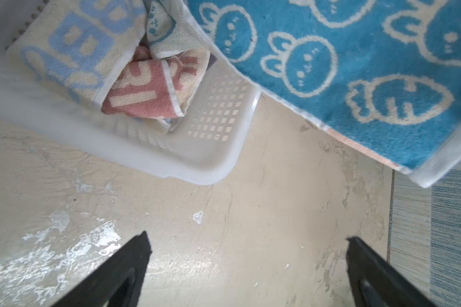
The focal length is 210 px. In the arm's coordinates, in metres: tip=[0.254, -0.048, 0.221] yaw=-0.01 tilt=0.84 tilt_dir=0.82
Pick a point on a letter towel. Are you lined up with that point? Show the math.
Letter towel: at (91, 33)
Spot straight below the gripper: (145, 191)
Offset right in the picture ≈ -0.064 m
Offset up in the picture ≈ 0.139 m
Picture right, in the arm's axes = (cos(yaw), sin(yaw)) = (cos(-0.01), sin(-0.01)) = (1.000, -0.010)
Picture up, in the arm's axes = (-sin(yaw), cos(yaw)) = (0.010, 1.000)
Move = offset right × picture right + offset up × picture up = -0.064 × (1.000, -0.010) + 0.139 × (0.010, 1.000) = (-0.063, 0.140) m
Goal = tip + move = (0.254, -0.048) + (-0.063, 0.140) = (0.191, 0.092) m
Length of the move = √((-0.063)² + 0.140²) = 0.154 m
Lined up (within 0.02 m)? 0.154 ≥ 0.02, so no
